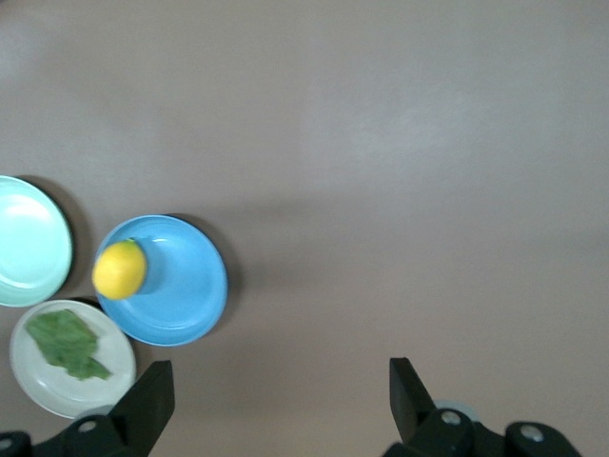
1. what depth is pixel 463,78 at
Tell me briefly.
Maybe 0.474 meters.
2. Does pixel 366,253 lie beyond 0.2 meters of the camera? True or false?
true
3. Estimate the camera's range to pixel 593,440. Tell me briefly.
Approximately 0.536 meters.
4. What's the depth to pixel 484,307? Answer in a sentence.
The camera is 0.520 meters from pixel 484,307.
